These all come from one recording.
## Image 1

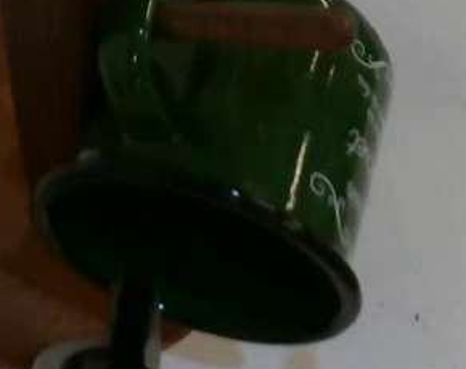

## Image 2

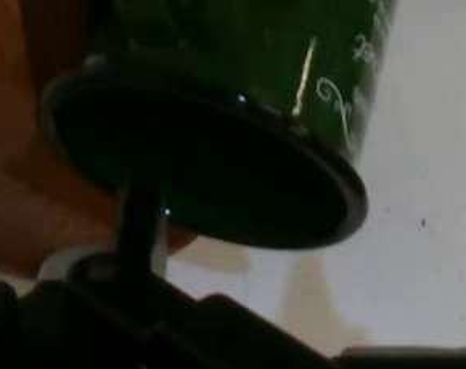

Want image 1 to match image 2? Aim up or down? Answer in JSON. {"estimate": "down"}
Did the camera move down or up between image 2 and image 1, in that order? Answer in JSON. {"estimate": "up"}
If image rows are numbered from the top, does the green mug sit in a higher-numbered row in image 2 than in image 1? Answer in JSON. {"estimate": "no"}
